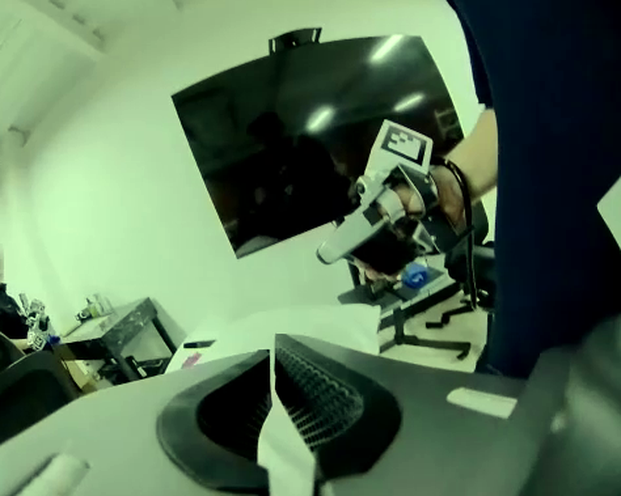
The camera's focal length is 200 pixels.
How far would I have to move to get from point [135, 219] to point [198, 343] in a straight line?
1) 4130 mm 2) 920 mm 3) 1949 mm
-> 2
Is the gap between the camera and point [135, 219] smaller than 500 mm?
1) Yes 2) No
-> 2
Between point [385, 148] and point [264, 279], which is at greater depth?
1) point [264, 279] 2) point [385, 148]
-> 1
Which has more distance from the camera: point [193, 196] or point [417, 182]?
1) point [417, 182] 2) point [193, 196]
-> 2
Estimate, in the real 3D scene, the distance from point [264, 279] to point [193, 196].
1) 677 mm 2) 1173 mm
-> 1
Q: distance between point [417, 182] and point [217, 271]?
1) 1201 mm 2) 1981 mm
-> 1
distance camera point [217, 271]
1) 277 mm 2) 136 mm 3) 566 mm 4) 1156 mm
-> 4
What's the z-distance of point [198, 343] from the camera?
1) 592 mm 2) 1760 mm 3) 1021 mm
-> 3
